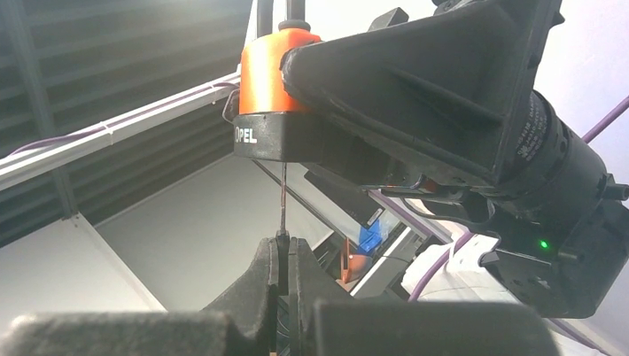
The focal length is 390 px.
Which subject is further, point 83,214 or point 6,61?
point 83,214

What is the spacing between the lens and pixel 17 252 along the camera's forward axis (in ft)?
6.78

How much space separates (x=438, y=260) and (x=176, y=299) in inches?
89.80

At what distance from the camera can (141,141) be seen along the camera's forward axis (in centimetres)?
245.4

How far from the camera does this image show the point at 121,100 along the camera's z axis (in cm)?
216.6

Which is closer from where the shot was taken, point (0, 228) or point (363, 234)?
point (0, 228)

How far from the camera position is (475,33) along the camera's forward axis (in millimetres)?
146

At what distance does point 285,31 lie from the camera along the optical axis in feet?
0.41

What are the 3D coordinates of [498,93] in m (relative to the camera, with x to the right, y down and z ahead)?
(0.067, -0.031, 0.145)

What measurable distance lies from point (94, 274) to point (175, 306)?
515mm

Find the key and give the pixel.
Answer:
[283, 198]

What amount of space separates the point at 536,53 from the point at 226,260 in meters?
2.67

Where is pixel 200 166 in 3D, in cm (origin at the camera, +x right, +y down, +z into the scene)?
(-94.7, -9.1, 314.6)

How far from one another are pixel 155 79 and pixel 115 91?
0.850 ft

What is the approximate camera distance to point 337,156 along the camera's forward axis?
7.16 inches

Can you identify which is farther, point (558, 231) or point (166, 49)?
point (166, 49)

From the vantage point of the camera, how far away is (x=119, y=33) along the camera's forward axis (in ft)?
6.31

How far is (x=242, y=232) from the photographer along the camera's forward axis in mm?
2857
